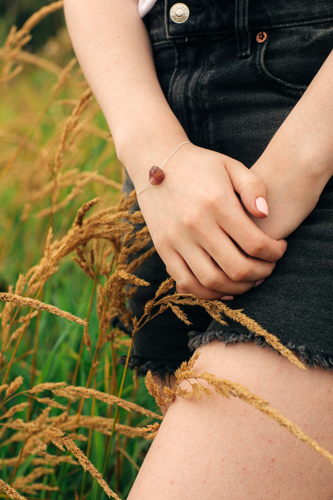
How big is the bracelet along its longest side in cm? Format: JSON
=> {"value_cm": 6.0}
